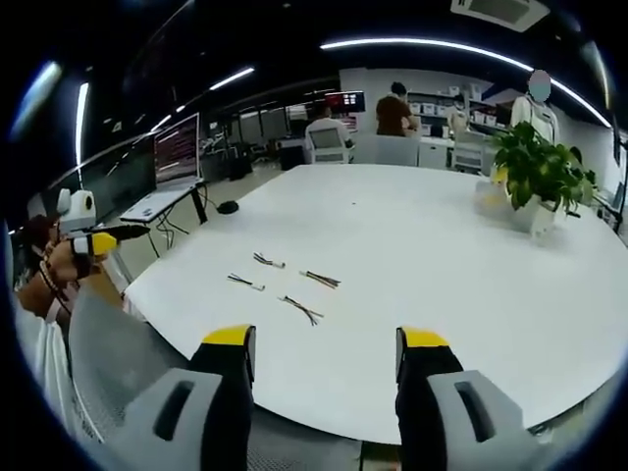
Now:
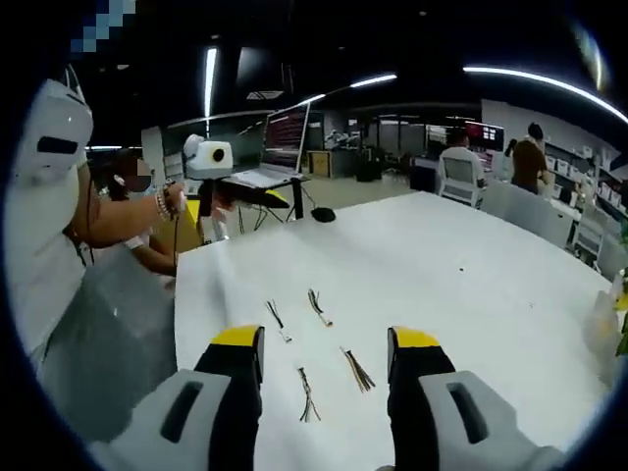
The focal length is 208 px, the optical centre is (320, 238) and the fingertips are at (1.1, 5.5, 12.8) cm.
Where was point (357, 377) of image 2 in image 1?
[325, 282]
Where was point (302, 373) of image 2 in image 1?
[289, 299]
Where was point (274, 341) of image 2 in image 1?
[252, 295]
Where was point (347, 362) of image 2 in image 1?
[312, 279]
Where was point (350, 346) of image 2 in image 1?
[306, 269]
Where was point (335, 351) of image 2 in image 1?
[298, 278]
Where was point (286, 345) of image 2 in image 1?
[262, 292]
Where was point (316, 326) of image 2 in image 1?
[274, 271]
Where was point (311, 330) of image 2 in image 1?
[272, 275]
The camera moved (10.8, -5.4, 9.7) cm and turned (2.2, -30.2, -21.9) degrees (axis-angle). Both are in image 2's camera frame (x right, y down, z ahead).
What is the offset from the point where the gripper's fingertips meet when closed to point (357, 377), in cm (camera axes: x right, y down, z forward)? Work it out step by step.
In image 1: (325, 282)
Lens distortion: too large to triangulate
Depth ≈ 22.4 cm
Right of the camera ≈ 4.8 cm
Down from the camera ≈ 18.1 cm
From the fingertips = (right, down, depth) - fingertips = (4.8, 18.1, 22.4) - (1.1, 5.5, 12.8) = (3.7, 12.6, 9.6) cm
Is that point where the fingertips would close? no
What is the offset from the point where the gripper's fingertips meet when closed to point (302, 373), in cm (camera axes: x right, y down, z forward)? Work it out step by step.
In image 1: (289, 299)
Lens distortion: significant, but it mostly cancels in the depth
Corrected for the turn = (289, 299) rotated by (-2.2, 30.2, 21.9) degrees = (376, 315)
Disparity in x = 376 - 302 = 74 px
Pixels from centre = 376 - 320 = 56 px
Depth = (focal length × move right - pixels from centre × move ahead) / disparity = (208 × 10.8 - 56 × 9.7) / 74 = (2246.4 - 543.2) / 74 = 1703.2 / 74 = 23.0 cm
Right of the camera ≈ -2.4 cm
Down from the camera ≈ 17.6 cm
From the fingertips = (right, down, depth) - fingertips = (-2.4, 17.6, 23.0) - (1.1, 5.5, 12.8) = (-3.5, 12.1, 10.2) cm
Is that point where the fingertips would close? no
